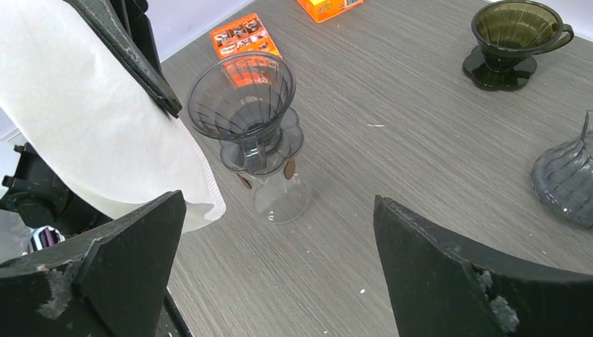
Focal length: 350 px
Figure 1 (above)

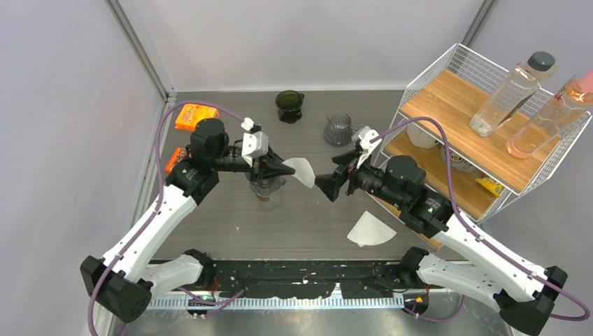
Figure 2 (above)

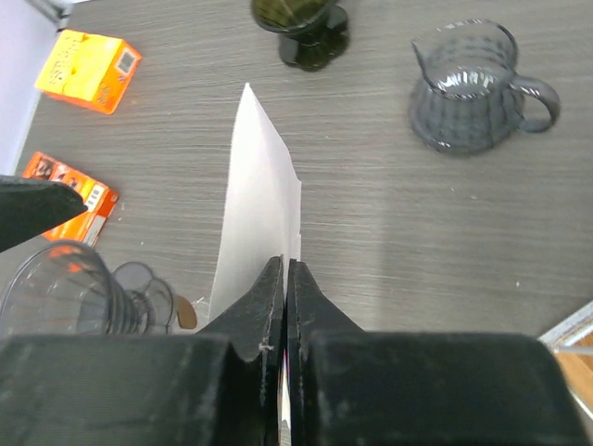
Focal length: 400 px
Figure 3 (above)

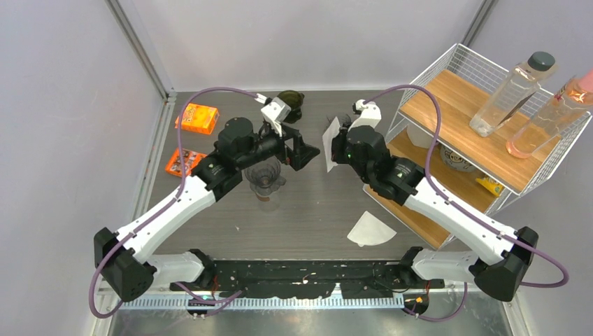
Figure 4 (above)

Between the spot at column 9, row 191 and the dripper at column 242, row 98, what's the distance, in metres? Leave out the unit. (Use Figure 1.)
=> 0.30
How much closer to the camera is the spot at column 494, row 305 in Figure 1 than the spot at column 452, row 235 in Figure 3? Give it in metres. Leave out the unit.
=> 0.33
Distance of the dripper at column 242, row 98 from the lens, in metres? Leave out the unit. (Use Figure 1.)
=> 0.36
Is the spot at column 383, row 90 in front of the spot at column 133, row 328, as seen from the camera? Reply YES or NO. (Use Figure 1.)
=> NO
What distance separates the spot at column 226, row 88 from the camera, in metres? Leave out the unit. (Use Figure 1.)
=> 0.35
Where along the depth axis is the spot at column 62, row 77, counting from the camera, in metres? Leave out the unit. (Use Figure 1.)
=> 0.11
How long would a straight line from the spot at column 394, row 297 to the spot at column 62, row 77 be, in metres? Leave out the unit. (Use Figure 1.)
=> 0.14
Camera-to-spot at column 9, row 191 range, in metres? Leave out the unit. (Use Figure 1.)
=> 0.39
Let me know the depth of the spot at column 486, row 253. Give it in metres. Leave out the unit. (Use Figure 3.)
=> 0.38
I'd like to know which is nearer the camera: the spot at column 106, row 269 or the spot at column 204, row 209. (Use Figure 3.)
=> spot at column 106, row 269
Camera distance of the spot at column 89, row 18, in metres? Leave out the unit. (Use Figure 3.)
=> 0.69
